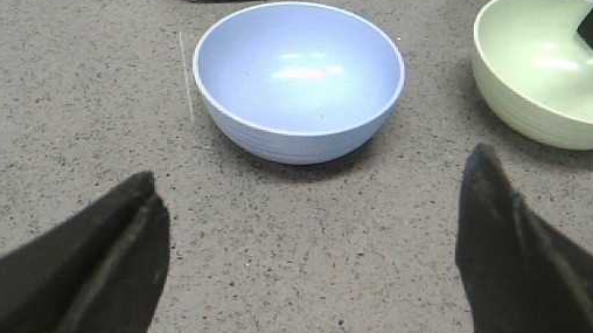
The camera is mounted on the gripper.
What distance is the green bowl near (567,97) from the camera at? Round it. ~17 inches.
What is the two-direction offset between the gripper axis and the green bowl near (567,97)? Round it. 7 inches to the right / 3 inches down.
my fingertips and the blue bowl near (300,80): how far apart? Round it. ~12 inches.
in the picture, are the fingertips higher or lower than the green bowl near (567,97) Lower.
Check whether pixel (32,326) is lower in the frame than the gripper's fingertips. Yes.
